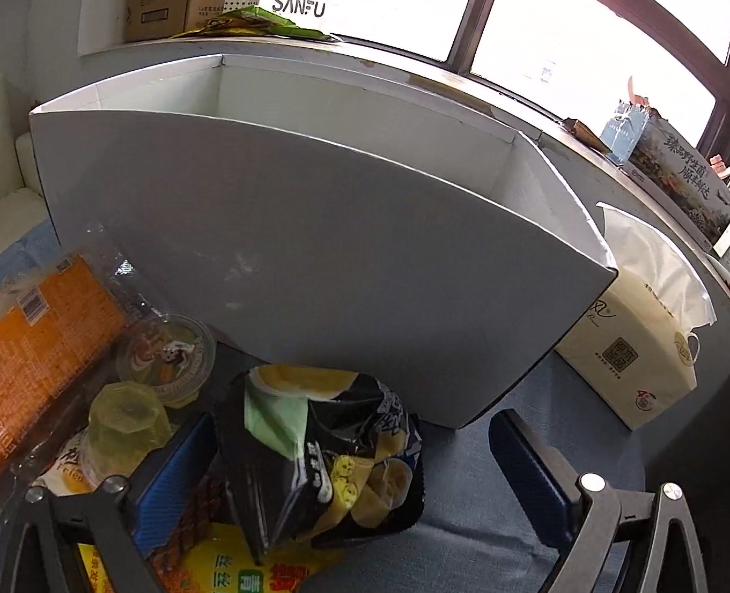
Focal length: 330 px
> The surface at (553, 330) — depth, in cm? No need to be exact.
10 cm
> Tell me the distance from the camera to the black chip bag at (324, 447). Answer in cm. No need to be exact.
8 cm
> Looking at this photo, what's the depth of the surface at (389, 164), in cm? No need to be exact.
8 cm
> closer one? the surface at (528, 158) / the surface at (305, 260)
the surface at (305, 260)
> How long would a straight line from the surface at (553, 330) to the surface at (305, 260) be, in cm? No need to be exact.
9 cm
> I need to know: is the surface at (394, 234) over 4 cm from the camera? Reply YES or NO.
YES
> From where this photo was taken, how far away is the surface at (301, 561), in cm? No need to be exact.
9 cm
